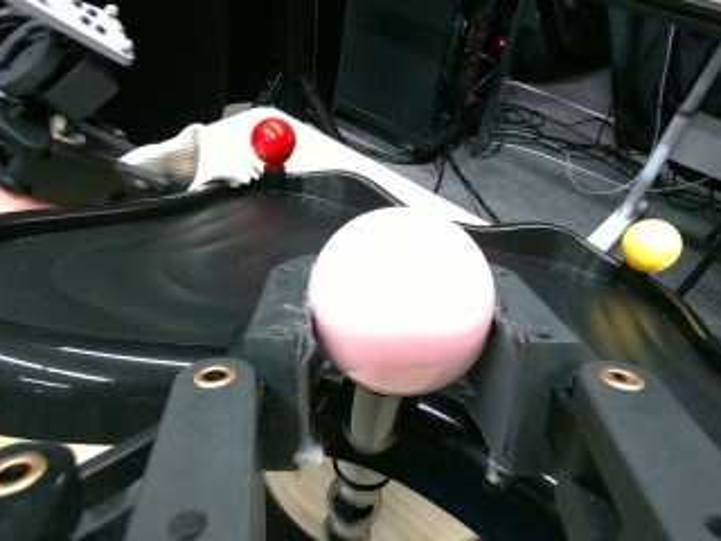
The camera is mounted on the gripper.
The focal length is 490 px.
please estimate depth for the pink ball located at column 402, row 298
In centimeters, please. 8.2
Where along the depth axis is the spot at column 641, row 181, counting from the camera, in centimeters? 153.7
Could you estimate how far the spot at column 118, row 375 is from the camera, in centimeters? 8.8
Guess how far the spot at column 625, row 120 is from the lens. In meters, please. 1.886
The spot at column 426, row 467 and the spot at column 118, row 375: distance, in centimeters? 6.4
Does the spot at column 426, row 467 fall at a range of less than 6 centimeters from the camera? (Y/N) N.
